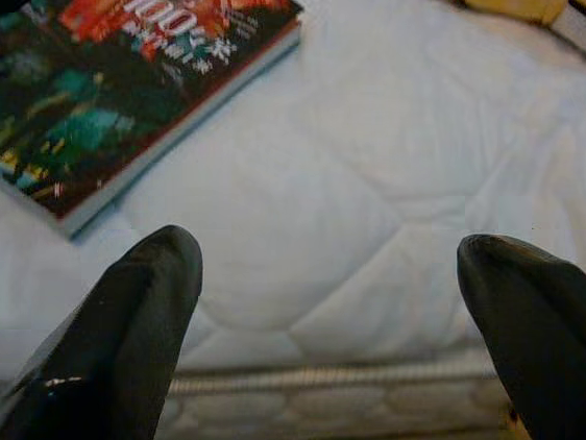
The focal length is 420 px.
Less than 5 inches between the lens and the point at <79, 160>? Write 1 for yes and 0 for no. 0
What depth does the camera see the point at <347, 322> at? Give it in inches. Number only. 8.9
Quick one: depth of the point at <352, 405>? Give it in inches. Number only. 11.7
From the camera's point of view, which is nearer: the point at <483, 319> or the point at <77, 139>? point at <483, 319>
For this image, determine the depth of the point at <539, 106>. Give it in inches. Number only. 11.1
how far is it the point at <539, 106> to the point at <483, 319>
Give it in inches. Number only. 9.7
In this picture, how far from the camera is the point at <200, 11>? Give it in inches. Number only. 10.6
